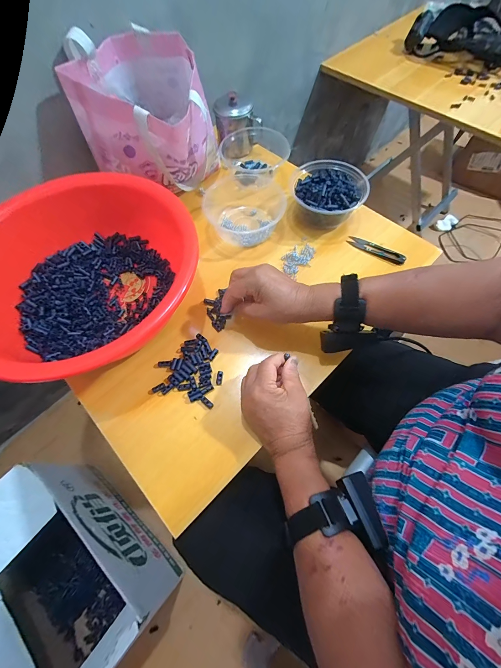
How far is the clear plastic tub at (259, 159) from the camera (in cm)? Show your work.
Endpoints: (219, 154), (290, 154)
Physical size ≈ 14.5 cm
Apparent size = 290 - 219 = 71 px
Focal length ≈ 280 px
Depth = focal length * physical size / apparent size = 280 * 14.5 / 71 = 57.2 cm
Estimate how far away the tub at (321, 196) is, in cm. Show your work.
Endpoints: (292, 192), (369, 192)
Physical size ≈ 14.2 cm
Apparent size = 369 - 292 = 77 px
Depth = focal length * physical size / apparent size = 280 * 14.2 / 77 = 51.6 cm
